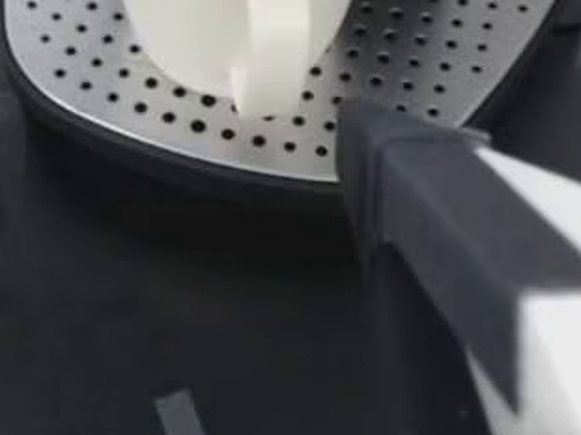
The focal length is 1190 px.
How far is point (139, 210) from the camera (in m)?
0.368
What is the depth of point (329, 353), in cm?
34.2
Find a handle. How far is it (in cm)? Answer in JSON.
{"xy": [268, 75], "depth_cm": 29.5}
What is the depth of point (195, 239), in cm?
36.2
